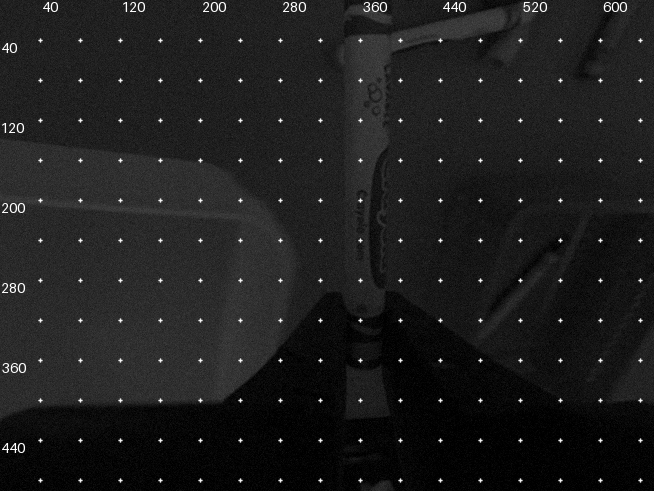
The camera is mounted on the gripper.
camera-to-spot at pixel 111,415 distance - 1.4 inches.
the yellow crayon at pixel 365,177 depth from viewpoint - 3.3 inches.
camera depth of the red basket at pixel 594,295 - 10.1 inches.
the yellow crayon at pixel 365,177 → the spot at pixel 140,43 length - 4.5 inches.
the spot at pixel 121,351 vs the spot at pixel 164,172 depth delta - 2.2 inches.
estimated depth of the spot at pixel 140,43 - 6.0 inches.
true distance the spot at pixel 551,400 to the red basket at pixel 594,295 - 9.1 inches.
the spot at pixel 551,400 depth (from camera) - 2.4 inches.
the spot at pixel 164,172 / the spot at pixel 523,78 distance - 6.3 inches.
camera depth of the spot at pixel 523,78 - 7.9 inches.
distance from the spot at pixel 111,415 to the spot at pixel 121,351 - 7.8 inches.
